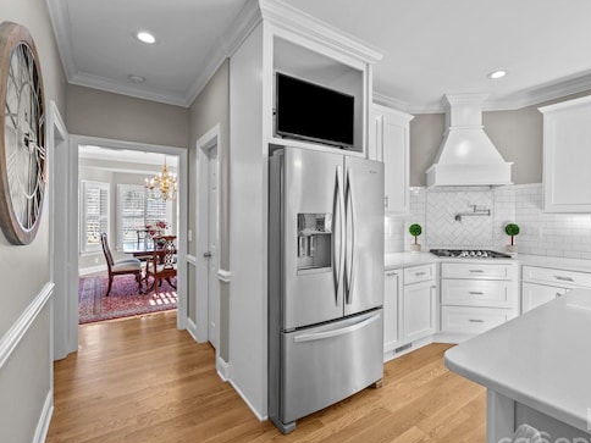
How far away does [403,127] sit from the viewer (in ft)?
11.4

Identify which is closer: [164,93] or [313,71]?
[313,71]

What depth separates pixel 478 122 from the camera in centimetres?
349

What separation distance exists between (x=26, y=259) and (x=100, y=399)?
4.55ft

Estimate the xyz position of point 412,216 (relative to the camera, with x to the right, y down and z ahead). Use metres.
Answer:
(1.46, -0.06, 3.88)

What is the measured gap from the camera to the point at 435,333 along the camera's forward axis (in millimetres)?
3284

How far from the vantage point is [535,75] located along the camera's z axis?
9.49ft

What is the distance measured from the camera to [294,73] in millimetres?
2684

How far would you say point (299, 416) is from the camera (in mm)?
2020

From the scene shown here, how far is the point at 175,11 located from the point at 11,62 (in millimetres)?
1256

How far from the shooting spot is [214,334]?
3.30 m

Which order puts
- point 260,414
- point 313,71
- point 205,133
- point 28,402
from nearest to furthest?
point 28,402 < point 260,414 < point 313,71 < point 205,133

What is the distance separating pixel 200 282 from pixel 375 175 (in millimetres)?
2202

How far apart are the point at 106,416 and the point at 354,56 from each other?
10.2ft

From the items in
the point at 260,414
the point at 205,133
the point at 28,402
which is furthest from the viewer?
the point at 205,133

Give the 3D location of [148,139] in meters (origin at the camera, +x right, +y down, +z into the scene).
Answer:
(-1.56, -0.89, 3.63)

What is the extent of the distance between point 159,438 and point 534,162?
4202 millimetres

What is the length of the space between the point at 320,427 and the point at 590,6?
323 centimetres

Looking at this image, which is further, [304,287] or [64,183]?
[64,183]

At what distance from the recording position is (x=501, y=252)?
140 inches

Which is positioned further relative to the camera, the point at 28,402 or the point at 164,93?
the point at 164,93

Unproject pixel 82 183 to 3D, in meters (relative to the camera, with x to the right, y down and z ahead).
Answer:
(-4.56, -0.82, 7.42)

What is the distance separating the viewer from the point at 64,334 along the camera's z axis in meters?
3.24
